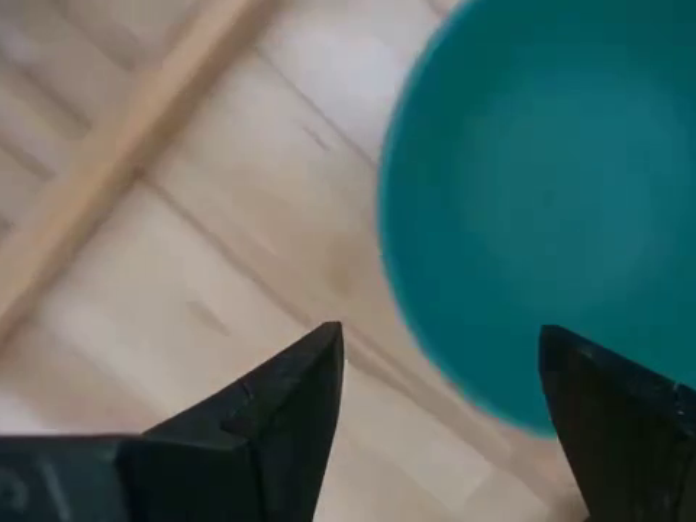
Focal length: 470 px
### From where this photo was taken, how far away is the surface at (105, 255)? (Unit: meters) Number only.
0.210

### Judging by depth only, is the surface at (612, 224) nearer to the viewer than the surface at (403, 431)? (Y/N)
Y

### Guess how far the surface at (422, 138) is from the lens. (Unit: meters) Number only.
0.143

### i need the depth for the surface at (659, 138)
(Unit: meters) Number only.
0.162

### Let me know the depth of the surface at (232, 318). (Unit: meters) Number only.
0.214

